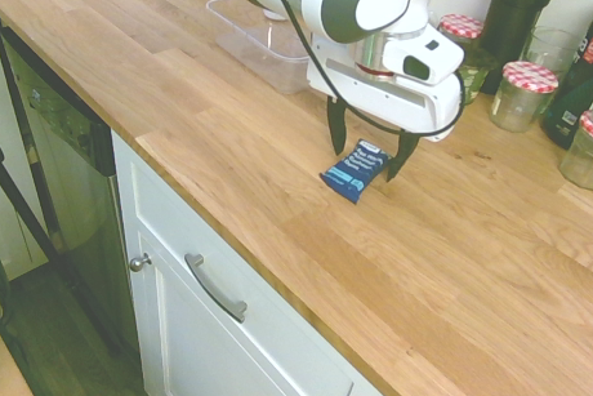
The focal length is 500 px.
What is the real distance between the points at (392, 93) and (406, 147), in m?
0.076
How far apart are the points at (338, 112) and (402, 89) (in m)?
0.114
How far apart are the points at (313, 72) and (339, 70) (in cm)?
4.1
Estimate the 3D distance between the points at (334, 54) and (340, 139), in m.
0.131
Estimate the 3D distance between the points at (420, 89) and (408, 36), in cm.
6.0
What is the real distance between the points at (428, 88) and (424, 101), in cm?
2.7
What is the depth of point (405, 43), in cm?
53.8
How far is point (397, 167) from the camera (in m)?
0.646
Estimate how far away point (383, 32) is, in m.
0.532
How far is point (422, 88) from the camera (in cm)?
54.8
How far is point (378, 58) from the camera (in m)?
0.551
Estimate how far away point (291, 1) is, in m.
0.476
